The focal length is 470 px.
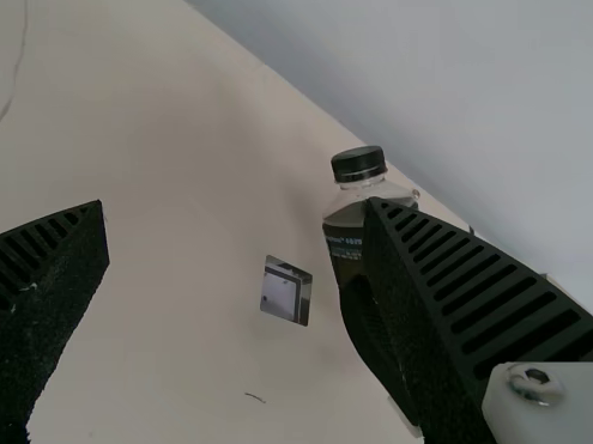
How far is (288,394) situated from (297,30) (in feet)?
1.21

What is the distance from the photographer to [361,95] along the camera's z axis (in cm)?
58.3

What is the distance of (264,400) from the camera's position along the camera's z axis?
15.17 inches

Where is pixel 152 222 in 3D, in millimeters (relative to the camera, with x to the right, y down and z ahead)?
(-109, 0, 347)

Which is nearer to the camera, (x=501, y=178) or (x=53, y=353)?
(x=53, y=353)

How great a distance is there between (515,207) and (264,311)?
1.654 ft

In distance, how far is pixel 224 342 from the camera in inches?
14.58

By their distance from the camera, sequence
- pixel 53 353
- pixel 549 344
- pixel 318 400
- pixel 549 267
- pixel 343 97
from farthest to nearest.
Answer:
pixel 549 267 > pixel 343 97 > pixel 318 400 > pixel 53 353 > pixel 549 344

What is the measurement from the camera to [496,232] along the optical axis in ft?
2.70

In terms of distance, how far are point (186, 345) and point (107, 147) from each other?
0.515ft

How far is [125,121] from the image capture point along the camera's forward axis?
0.35 metres

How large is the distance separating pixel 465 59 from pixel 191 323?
0.41 metres

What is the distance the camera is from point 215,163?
408 mm

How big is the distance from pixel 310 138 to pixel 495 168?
0.30 meters

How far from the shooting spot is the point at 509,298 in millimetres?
88

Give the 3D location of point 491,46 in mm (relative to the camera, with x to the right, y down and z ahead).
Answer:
(207, -187, 503)

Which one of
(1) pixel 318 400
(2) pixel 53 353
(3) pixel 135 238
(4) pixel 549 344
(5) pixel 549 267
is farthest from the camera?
(5) pixel 549 267

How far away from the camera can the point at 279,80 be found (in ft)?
1.67

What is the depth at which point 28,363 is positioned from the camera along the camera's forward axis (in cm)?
8.8

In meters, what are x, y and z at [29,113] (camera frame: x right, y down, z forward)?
(-0.178, -0.072, 0.296)

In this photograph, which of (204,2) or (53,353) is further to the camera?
(204,2)

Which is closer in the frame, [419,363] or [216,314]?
[419,363]

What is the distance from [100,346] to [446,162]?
0.53 meters
